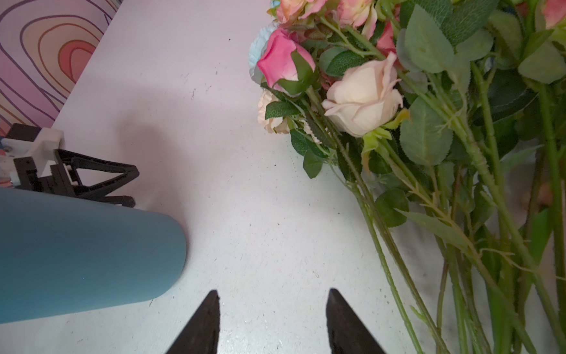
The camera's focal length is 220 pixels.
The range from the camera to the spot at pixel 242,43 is 37.0 centimetres.
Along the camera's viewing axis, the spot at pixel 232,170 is 29.9 centimetres out.
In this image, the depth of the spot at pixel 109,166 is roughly 25.6 centimetres.
